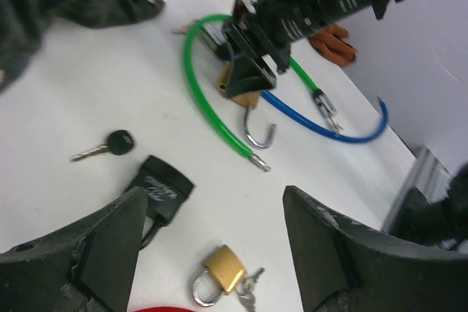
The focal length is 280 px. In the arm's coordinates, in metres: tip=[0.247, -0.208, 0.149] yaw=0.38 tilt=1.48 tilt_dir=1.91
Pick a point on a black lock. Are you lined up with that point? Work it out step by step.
Black lock: pixel (169, 188)
Going straight down, the gripper lands at: (147, 255)
Error right in the picture ~ 0.006 m
Error up in the picture ~ 0.057 m
Picture right, in the arm's axes = (cos(yaw), sin(yaw)) = (cos(0.38), sin(0.38)) = (0.929, 0.371)
Picture up, in the arm's axes = (-sin(yaw), cos(yaw)) = (-0.371, 0.929)
Move = error right * picture right + error up * picture up = 0.006 * (0.929, 0.371) + 0.057 * (-0.371, 0.929) = (-0.016, 0.055) m
New position = tip + move = (0.247, -0.208) + (-0.016, 0.055) = (0.231, -0.153) m
Distance to move = sqrt((-0.016)**2 + 0.055**2) = 0.057 m
Lined up (within 0.02 m)? 0.057 >= 0.02, so no
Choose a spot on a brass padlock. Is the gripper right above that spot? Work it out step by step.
Brass padlock: pixel (225, 268)
Going straight down, the gripper lands at: (147, 255)
Error right in the picture ~ 0.074 m
Error up in the picture ~ -0.006 m
Picture right, in the arm's axes = (cos(yaw), sin(yaw)) = (cos(0.38), sin(0.38)) = (0.929, 0.371)
Picture up, in the arm's axes = (-sin(yaw), cos(yaw)) = (-0.371, 0.929)
Move = error right * picture right + error up * picture up = 0.074 * (0.929, 0.371) + (-0.006) * (-0.371, 0.929) = (0.071, 0.022) m
New position = tip + move = (0.247, -0.208) + (0.071, 0.022) = (0.318, -0.186) m
Distance to move = sqrt(0.071**2 + 0.022**2) = 0.074 m
Lined up (within 0.02 m)? 0.074 >= 0.02, so no
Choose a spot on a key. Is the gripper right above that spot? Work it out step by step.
Key: pixel (119, 142)
Going straight down, the gripper lands at: (147, 255)
Error right in the picture ~ -0.046 m
Error up in the picture ~ 0.106 m
Picture right, in the arm's axes = (cos(yaw), sin(yaw)) = (cos(0.38), sin(0.38)) = (0.929, 0.371)
Picture up, in the arm's axes = (-sin(yaw), cos(yaw)) = (-0.371, 0.929)
Move = error right * picture right + error up * picture up = -0.046 * (0.929, 0.371) + 0.106 * (-0.371, 0.929) = (-0.082, 0.081) m
New position = tip + move = (0.247, -0.208) + (-0.082, 0.081) = (0.165, -0.127) m
Distance to move = sqrt((-0.082)**2 + 0.081**2) = 0.115 m
Lined up (within 0.02 m)? 0.115 >= 0.02, so no
